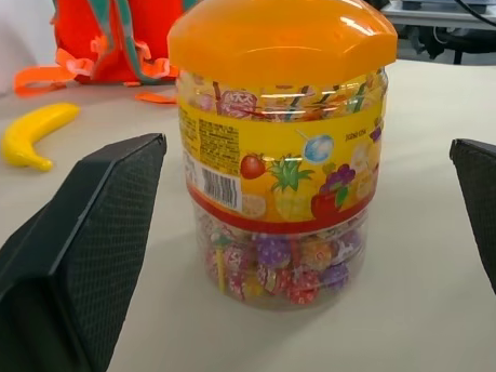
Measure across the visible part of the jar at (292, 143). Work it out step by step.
Physical size ≈ 11.6 cm
Edges: (182, 143), (381, 143)
Size in the image = 381 - 182 = 199 px
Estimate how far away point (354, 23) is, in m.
0.218
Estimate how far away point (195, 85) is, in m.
0.228
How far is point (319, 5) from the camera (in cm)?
22.0
